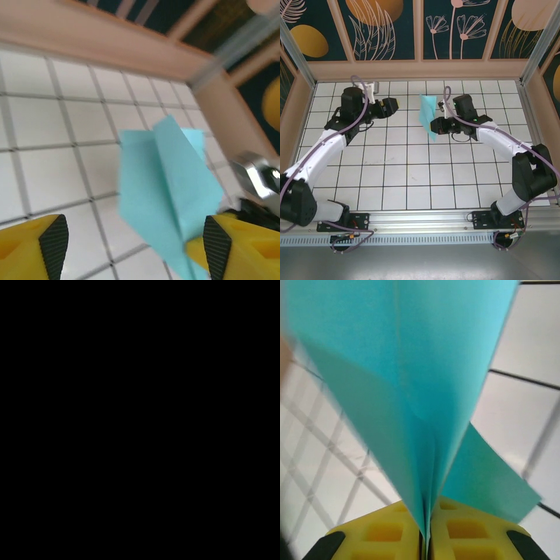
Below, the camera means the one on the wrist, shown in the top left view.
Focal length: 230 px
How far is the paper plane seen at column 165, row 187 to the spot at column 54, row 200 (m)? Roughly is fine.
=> 0.18 m
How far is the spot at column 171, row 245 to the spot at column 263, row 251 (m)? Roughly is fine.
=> 0.20 m
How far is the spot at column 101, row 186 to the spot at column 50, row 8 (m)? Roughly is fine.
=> 0.33 m
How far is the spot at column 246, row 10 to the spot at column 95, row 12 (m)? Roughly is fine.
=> 0.44 m
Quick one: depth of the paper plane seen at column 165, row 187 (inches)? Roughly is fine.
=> 10 in
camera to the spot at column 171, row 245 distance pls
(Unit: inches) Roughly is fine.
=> 10 in
